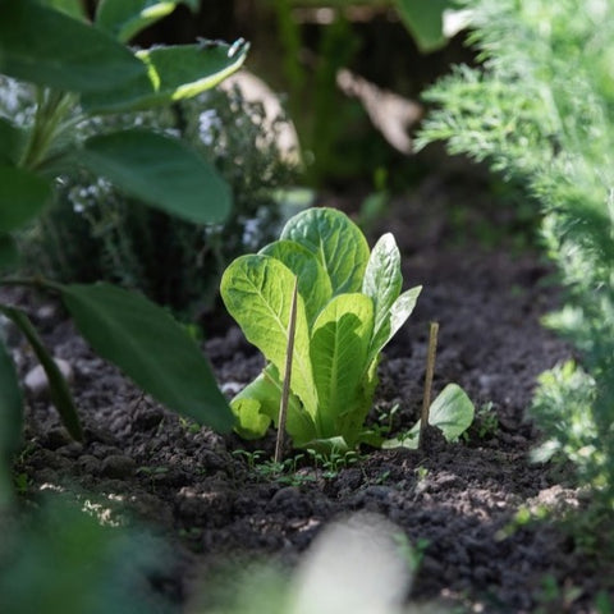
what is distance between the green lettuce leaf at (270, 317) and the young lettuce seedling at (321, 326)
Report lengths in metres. The distance is about 0.031 metres.
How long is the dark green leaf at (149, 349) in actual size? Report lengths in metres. Somewhere around 0.114 metres.
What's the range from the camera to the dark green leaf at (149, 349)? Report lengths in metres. Looks like 0.859 metres.
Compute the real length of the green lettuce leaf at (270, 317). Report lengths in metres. Maybe 0.100 metres.
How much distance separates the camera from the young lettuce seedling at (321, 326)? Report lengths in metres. I'd estimate 0.955 metres.
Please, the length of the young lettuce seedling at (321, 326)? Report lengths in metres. My estimate is 0.142 metres.
